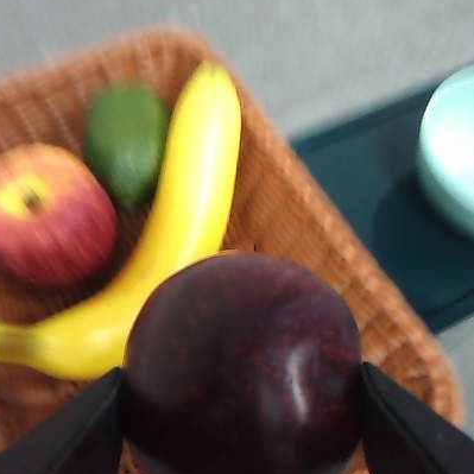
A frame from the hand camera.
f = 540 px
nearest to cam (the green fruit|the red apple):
The red apple.
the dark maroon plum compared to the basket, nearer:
The dark maroon plum.
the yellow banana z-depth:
28.3 centimeters.
